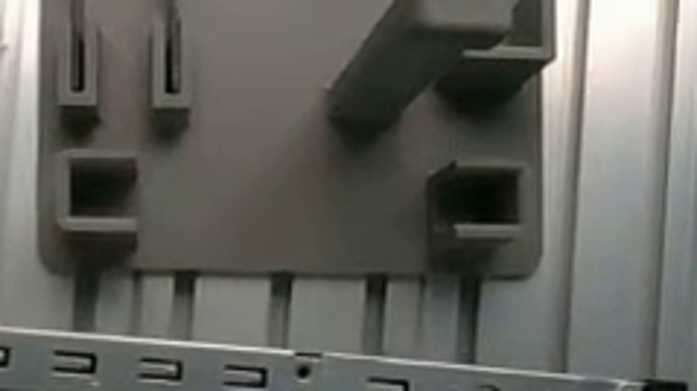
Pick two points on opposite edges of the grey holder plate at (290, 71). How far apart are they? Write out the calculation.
Real size ≈ 20.2 cm
Opposite edges: (42, 8), (552, 8)
Apparent size = 552 − 42 = 510 px
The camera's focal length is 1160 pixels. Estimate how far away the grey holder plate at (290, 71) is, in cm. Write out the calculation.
Depth = focal length × real size / apparent size = 1160 × 20.2 / 510 = 45.9 cm
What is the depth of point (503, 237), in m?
0.441
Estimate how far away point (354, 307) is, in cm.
47.9
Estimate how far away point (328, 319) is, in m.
0.478
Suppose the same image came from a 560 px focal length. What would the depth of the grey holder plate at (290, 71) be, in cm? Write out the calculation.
Depth = focal length × real size / apparent size = 560 × 20.2 / 510 = 22.2 cm
